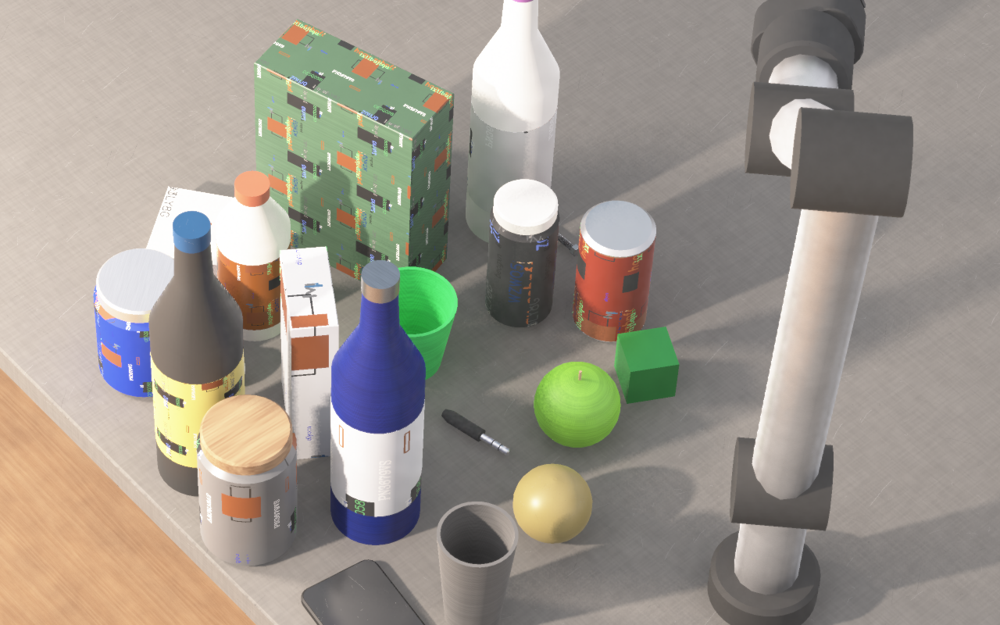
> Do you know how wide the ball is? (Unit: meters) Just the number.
0.06
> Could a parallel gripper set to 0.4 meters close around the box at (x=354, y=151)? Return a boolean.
True
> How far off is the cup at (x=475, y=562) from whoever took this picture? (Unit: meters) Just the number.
2.62
